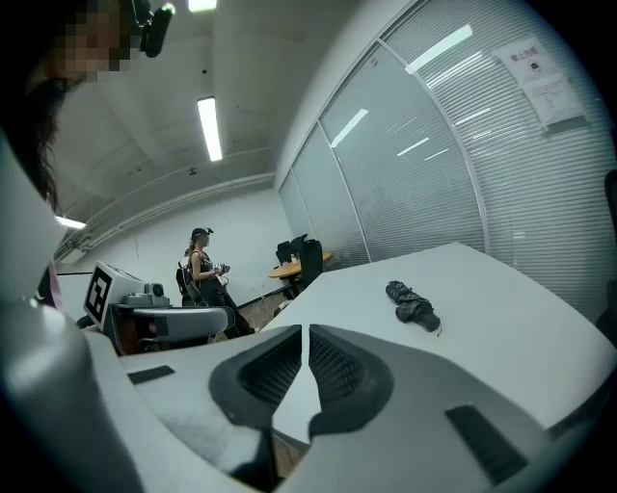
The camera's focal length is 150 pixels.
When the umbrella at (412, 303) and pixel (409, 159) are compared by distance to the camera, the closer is the umbrella at (412, 303).
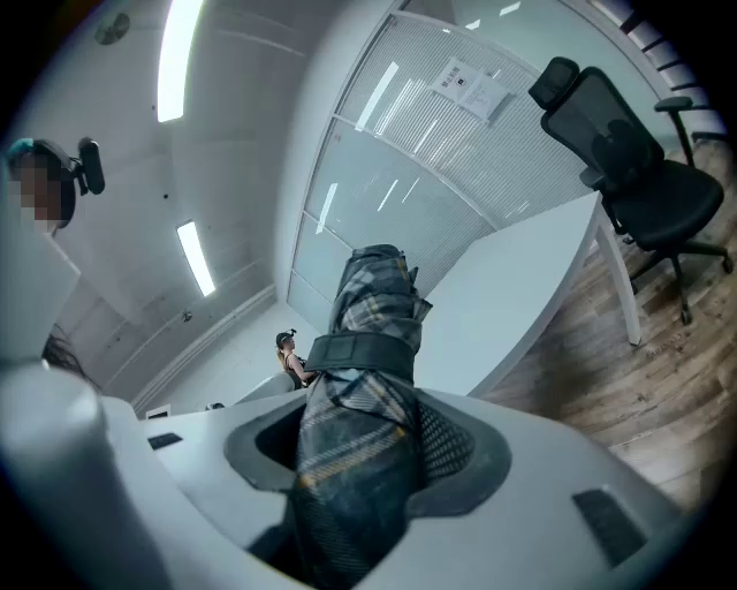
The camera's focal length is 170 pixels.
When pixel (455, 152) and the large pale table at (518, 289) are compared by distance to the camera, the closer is the large pale table at (518, 289).
